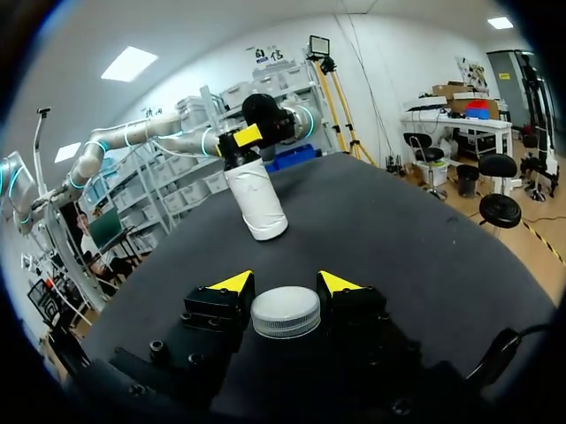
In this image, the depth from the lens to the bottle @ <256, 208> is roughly 0.3 m.
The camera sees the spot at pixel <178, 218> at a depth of 2.2 m.
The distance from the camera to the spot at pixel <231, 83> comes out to 2.0 m.
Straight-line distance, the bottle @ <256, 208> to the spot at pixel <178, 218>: 2.4 m.
